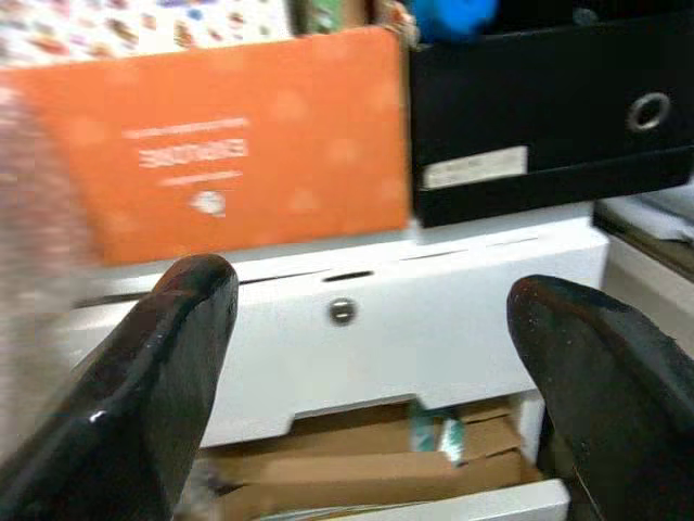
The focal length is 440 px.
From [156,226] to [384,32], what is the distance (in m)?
0.191

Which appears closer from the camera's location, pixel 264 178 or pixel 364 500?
pixel 264 178

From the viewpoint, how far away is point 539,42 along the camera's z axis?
0.261 meters

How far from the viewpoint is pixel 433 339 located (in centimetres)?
35.6

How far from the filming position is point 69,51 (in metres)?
0.263

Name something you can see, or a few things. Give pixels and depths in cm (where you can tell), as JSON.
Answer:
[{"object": "black box", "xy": [543, 97]}, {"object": "orange box", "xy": [217, 141], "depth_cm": 27.5}]

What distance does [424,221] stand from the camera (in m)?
0.317

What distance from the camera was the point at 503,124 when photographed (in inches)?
11.21

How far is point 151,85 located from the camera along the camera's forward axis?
25.7cm

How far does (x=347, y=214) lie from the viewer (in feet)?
1.021

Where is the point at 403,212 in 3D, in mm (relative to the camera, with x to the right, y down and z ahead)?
(38, -34, 315)

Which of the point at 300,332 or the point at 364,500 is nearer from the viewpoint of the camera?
the point at 300,332

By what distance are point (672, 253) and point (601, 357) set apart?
373 millimetres

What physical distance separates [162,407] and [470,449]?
1.559 ft

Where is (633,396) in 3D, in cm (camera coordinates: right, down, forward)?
(4.0, 1.9, 6.2)

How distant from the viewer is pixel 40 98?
0.835 ft

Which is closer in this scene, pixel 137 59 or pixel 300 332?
pixel 137 59

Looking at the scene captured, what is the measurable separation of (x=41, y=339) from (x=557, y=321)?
1.027 feet
